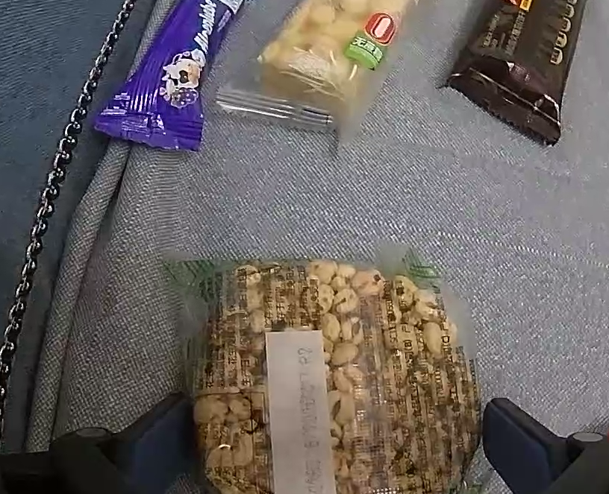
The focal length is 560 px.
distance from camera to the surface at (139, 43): 20.6 centimeters
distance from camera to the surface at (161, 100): 18.4 centimeters
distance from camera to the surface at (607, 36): 23.3 centimeters
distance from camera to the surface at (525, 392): 16.8 centimeters
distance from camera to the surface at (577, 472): 7.7 centimeters
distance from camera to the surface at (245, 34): 22.9 centimeters
